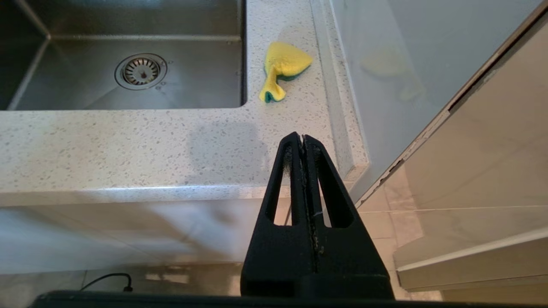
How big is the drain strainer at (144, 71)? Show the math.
Physical span ≈ 11.5 cm
Edge pixels: (115, 71), (166, 71)
Apparent span = 166 - 115 = 51 px
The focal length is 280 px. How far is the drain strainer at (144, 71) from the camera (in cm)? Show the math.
Depth = focal length · physical span / apparent span = 280 · 11.5 / 51 = 63.1 cm
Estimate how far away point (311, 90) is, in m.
0.358
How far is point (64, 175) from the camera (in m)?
0.283
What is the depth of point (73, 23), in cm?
63.9
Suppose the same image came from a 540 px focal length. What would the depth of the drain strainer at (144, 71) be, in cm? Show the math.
Depth = focal length · physical span / apparent span = 540 · 11.5 / 51 = 121.8 cm
